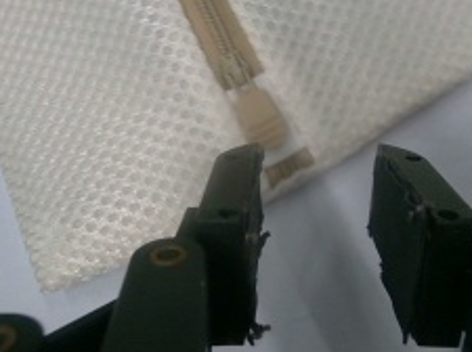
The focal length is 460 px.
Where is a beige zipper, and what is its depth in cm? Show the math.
Location: (225, 42)
Endpoints: (204, 51), (241, 32)
Size in the image = sqrt((241 - 204)^2 + (51 - 32)^2) = 42 px
Physical size: about 1.3 cm
Depth = focal length * physical size / size in the image = 460 * 1.3 / 42 = 14.2 cm
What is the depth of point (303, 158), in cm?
13.7
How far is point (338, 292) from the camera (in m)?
0.133
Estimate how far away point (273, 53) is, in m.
0.142
